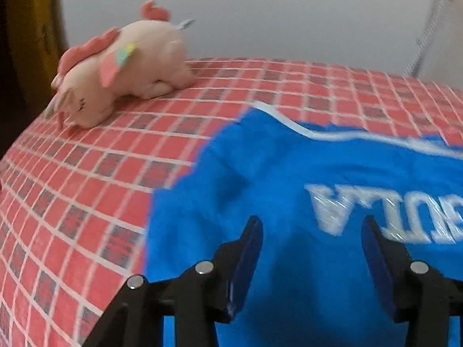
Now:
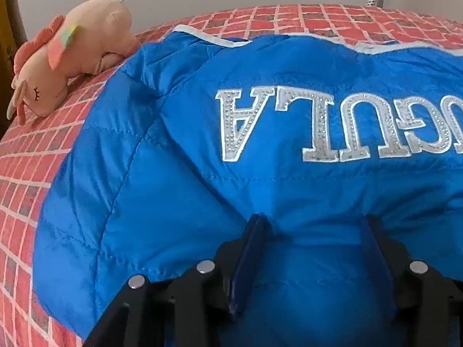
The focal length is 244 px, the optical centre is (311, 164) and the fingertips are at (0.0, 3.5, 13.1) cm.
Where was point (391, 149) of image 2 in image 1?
[442, 239]
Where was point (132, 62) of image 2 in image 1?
[219, 141]
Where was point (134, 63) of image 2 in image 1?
[222, 143]
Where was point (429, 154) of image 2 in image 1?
out of view
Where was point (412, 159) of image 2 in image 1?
[456, 246]
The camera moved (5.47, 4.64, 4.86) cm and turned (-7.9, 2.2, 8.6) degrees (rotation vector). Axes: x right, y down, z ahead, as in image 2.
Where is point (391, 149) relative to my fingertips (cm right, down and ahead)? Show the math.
In image 1: (442, 239)
Lens distortion: too large to triangulate
Estimated depth: about 13.2 cm
Right of the camera: about 4.5 cm
Down from the camera: about -0.8 cm
Offset = (right, down, depth) - fingertips = (4.5, -0.8, 13.2) - (0.0, 3.5, 13.1) = (4.5, -4.3, 0.1) cm
Between the fingers? no
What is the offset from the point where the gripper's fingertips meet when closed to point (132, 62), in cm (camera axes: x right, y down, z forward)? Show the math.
In image 1: (219, 141)
Lens distortion: too large to triangulate
Estimated depth: about 15.1 cm
Right of the camera: about -15.1 cm
Down from the camera: about -8.6 cm
Offset = (right, down, depth) - fingertips = (-15.1, -8.6, 15.1) - (0.0, 3.5, 13.1) = (-15.1, -12.1, 2.0) cm
Between the fingers? no
